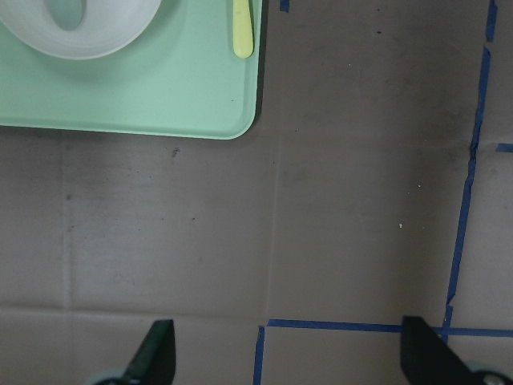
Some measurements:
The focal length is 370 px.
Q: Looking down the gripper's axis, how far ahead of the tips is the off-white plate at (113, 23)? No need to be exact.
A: 0.27 meters.
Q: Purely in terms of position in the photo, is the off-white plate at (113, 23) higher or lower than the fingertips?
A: Higher.
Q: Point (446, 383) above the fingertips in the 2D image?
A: No.
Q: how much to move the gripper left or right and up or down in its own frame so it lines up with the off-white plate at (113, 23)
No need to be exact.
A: Left by 0.17 meters, up by 0.22 meters.
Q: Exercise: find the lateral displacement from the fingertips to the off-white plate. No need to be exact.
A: Left by 0.17 meters.
